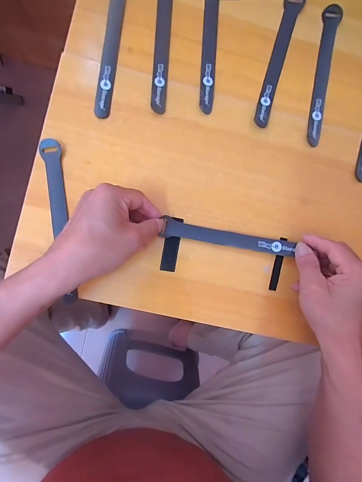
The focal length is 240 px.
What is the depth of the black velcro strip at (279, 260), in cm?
31.7
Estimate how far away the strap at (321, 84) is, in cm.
32.6
